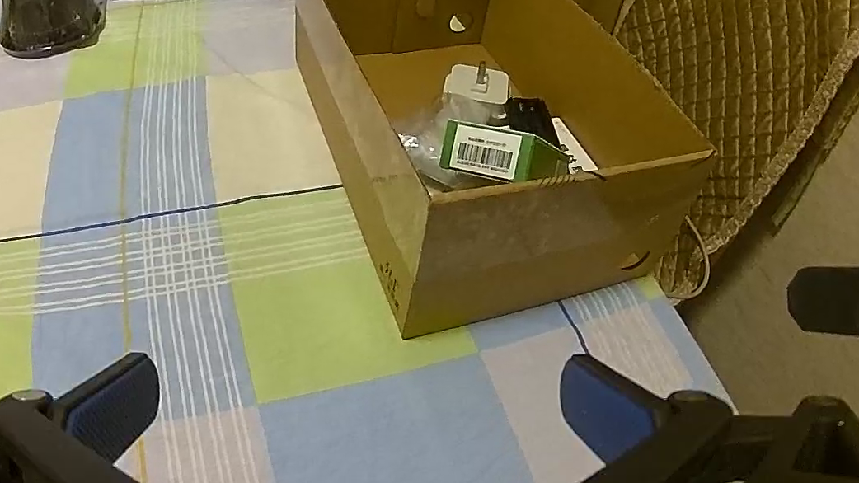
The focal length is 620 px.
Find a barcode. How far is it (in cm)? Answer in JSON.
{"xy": [468, 154], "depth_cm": 35.7}
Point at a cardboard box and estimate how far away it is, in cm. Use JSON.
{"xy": [386, 12], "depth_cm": 59.1}
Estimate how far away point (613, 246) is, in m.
0.393
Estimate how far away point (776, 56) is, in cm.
66.1
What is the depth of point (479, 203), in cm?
31.4
